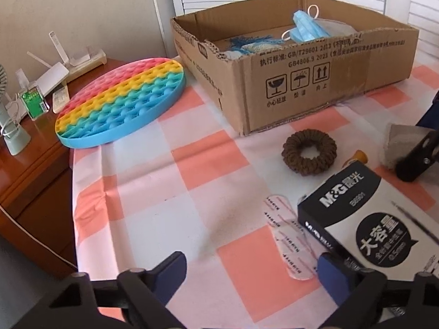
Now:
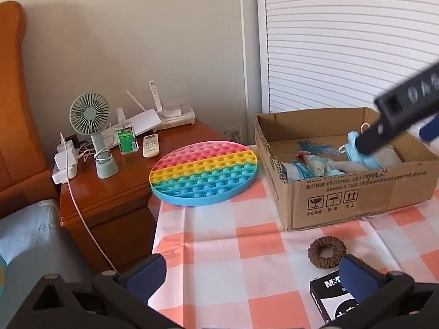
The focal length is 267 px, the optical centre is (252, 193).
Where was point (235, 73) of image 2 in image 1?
[143, 2]
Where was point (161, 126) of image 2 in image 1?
[70, 76]
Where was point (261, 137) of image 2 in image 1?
[182, 33]
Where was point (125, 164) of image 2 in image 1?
[38, 130]
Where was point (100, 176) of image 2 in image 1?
[13, 152]
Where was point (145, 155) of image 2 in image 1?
[55, 111]
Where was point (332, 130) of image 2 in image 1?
[268, 22]
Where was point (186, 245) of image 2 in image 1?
[109, 194]
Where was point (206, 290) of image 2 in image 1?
[150, 252]
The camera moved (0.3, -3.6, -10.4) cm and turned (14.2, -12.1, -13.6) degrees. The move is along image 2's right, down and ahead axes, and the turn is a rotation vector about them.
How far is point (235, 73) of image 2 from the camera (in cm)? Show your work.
In image 1: (143, 2)
Lens distortion: too large to triangulate
Estimated depth ≈ 100.4 cm
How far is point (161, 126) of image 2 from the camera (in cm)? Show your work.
In image 1: (70, 76)
Lens distortion: too large to triangulate
Estimated depth ≈ 79.8 cm
